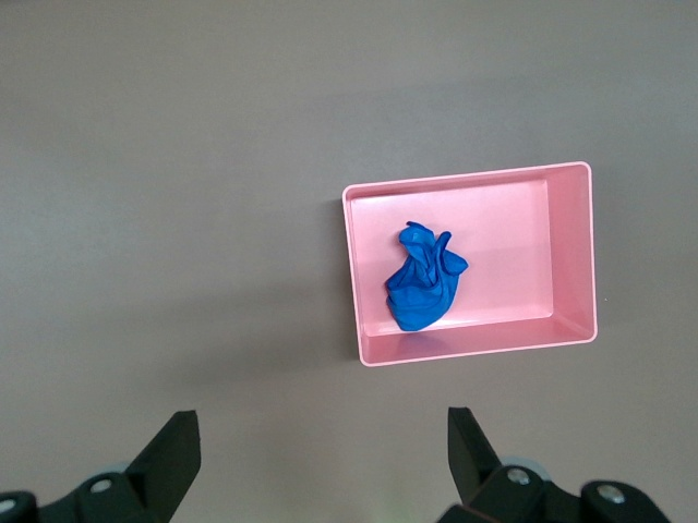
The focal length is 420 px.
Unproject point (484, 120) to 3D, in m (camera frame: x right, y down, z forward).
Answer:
(0.197, -0.211, 0.621)

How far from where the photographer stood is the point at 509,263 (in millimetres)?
651

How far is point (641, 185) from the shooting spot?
24.97 inches

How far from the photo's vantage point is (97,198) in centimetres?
63.3

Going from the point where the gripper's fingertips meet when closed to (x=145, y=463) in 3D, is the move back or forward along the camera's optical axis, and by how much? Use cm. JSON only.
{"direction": "back", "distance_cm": 4.8}

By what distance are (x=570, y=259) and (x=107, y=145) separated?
0.700m

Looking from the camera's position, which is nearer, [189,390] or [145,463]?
[145,463]

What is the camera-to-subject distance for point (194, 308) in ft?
2.150

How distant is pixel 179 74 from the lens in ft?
2.002

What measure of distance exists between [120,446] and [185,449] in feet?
2.220

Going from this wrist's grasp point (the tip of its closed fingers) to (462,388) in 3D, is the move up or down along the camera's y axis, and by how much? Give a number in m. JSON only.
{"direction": "down", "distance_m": 0.141}

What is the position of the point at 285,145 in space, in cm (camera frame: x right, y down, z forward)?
(-9.8, -17.5, 62.4)

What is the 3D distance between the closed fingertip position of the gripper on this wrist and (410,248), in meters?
0.460

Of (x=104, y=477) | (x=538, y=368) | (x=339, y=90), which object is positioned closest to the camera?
(x=104, y=477)

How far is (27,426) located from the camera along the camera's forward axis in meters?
0.678

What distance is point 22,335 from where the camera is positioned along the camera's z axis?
25.94 inches

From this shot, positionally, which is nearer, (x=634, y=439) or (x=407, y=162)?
(x=407, y=162)

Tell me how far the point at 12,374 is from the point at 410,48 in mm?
797

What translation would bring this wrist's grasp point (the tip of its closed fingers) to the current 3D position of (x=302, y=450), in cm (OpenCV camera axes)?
(-6.9, 24.7, 52.3)

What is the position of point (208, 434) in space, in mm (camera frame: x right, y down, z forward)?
(-232, 278, 682)

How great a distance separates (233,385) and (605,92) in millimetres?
721

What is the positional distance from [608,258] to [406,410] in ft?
1.296

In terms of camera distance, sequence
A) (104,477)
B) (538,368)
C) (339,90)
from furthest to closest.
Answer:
(538,368), (339,90), (104,477)

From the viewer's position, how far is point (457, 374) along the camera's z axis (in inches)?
26.44

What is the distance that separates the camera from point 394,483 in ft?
2.280

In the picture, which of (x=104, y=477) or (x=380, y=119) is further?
(x=380, y=119)

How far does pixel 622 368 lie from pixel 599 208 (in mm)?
262
